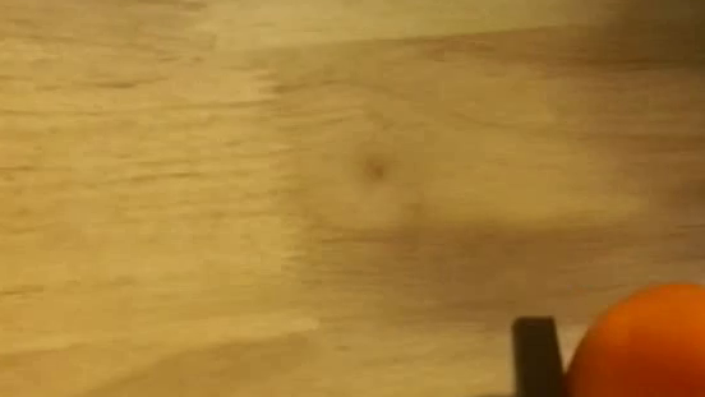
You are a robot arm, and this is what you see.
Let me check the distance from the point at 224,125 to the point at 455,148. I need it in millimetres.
Estimated: 58 mm.
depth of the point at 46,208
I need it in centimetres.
Maybe 25.9 cm.
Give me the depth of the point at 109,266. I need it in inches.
Around 10.3 in.
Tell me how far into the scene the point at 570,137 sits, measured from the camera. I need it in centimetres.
Somewhere near 23.4 cm.
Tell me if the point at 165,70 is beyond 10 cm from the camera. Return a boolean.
true
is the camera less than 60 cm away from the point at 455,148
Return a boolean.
true
